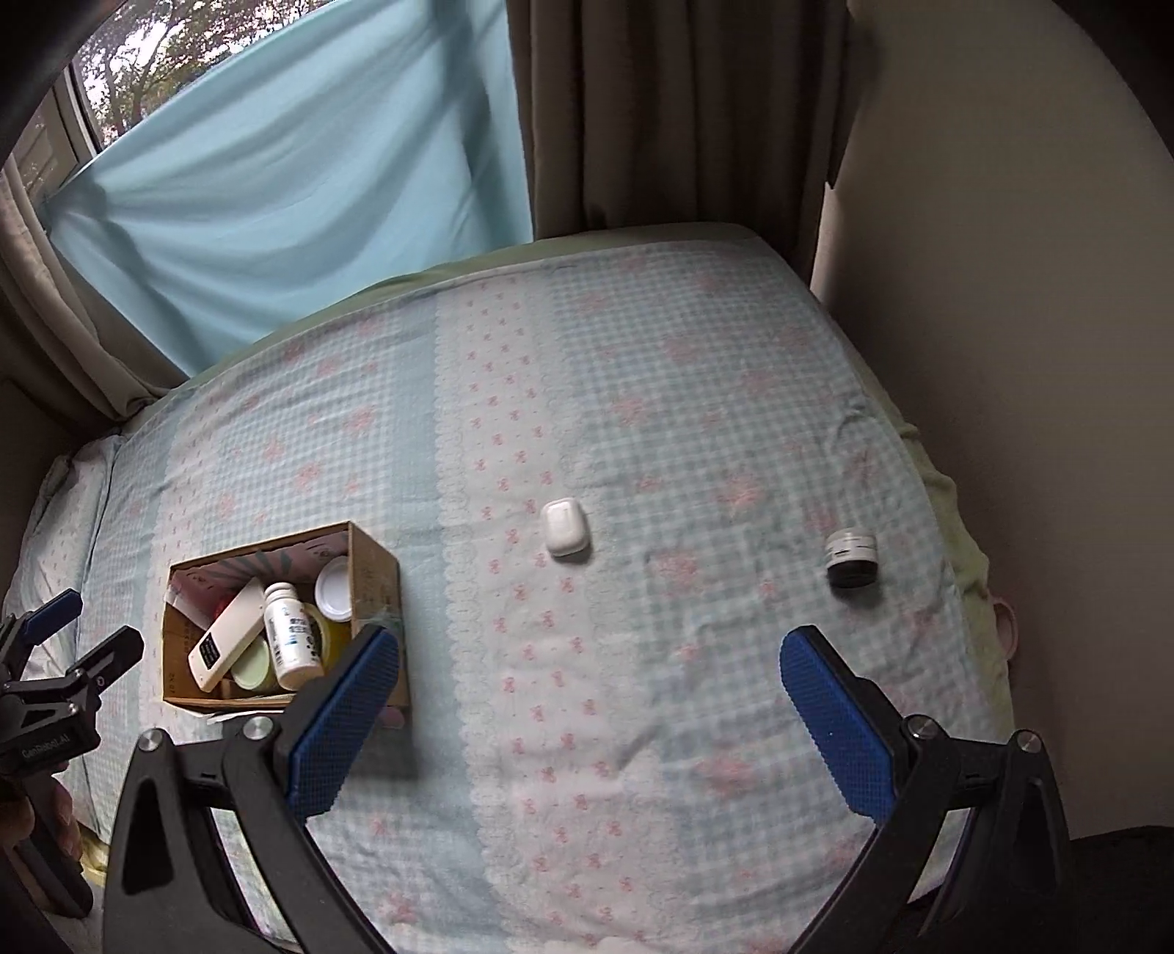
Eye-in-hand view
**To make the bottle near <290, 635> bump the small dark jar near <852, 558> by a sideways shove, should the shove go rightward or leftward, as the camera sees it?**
rightward

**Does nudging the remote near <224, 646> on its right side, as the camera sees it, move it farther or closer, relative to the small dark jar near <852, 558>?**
farther

